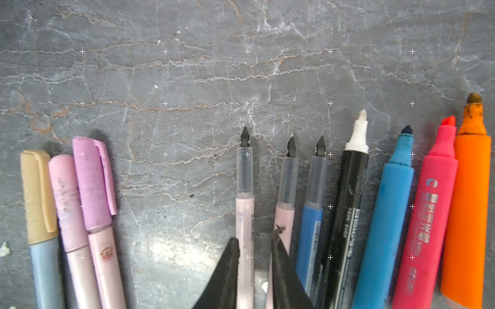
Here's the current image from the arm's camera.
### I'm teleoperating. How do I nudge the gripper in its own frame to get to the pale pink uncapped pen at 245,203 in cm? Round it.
I'd say 0 centimetres left, 1 centimetre up and 2 centimetres forward.

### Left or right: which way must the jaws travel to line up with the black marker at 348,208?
Right, I think.

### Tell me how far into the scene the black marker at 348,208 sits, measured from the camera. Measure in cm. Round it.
It's roughly 10 centimetres from the lens.

